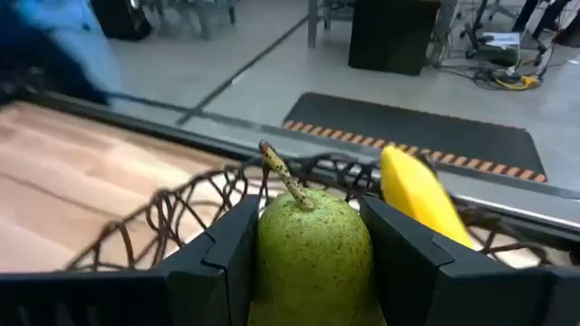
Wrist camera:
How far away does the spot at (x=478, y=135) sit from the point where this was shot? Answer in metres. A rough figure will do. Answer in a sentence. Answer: The spot at (x=478, y=135) appears at a camera distance of 1.80m.
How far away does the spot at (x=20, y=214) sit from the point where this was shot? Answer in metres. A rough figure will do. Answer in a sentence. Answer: The spot at (x=20, y=214) appears at a camera distance of 0.34m.
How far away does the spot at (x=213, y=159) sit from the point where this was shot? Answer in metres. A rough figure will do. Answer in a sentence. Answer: The spot at (x=213, y=159) appears at a camera distance of 0.40m.
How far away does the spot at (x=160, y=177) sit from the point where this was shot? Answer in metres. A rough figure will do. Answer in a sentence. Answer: The spot at (x=160, y=177) appears at a camera distance of 0.38m.
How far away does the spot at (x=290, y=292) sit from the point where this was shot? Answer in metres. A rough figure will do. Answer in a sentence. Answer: The spot at (x=290, y=292) appears at a camera distance of 0.08m.
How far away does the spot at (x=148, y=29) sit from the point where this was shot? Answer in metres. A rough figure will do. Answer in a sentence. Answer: The spot at (x=148, y=29) appears at a camera distance of 3.21m.
